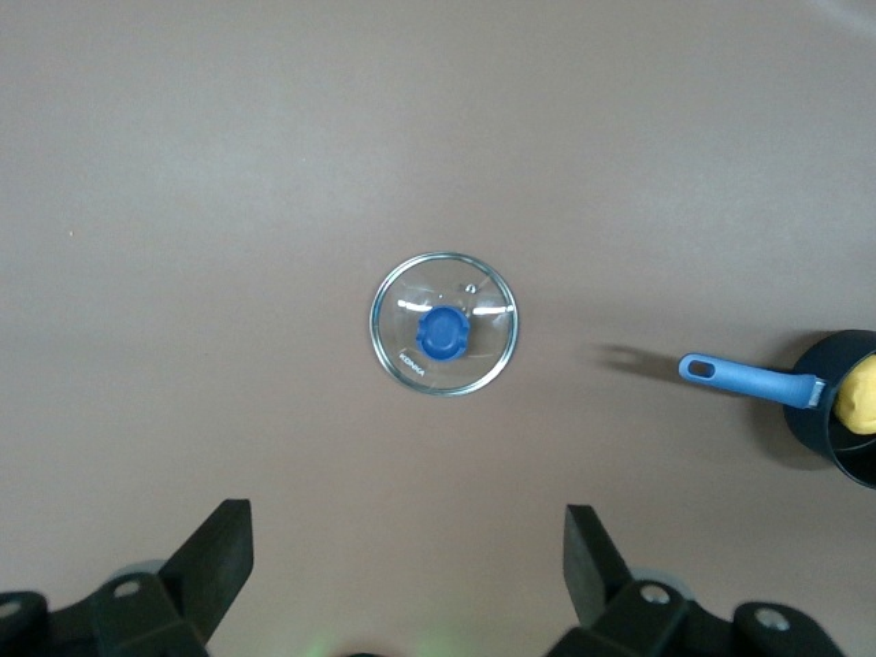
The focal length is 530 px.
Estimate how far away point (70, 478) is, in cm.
66.8
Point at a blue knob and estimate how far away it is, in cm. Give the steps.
Position in the image: (442, 334)
Opposite edges: (442, 307), (442, 360)
Size in pixels = 360 - 307 = 53 px
True size ≈ 5.8 cm
Distance = focal length * true size / size in pixels = 530 * 5.8 / 53 = 58.0 cm
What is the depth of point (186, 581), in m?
0.11
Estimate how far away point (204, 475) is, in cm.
66.7
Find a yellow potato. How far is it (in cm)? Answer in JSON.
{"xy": [856, 400], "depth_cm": 55.4}
